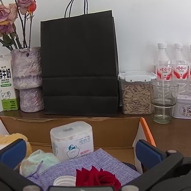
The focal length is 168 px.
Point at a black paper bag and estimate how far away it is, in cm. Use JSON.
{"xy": [79, 64], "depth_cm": 51.3}
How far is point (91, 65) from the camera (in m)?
0.500
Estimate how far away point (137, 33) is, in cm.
53.3
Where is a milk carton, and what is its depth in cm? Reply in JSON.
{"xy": [6, 84], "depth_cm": 62.9}
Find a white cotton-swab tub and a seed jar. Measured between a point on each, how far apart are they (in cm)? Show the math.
White cotton-swab tub: pixel (72, 140), depth: about 24.1 cm
Seed jar: pixel (137, 96), depth: about 48.9 cm
Gap across the image: about 19.4 cm
Depth gap = 48.9 - 24.1 = 24.8 cm
Total distance = sqrt(gap across the image^2 + depth gap^2) = sqrt(19.4^2 + 24.8^2) = 31.5 cm
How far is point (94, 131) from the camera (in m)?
0.331
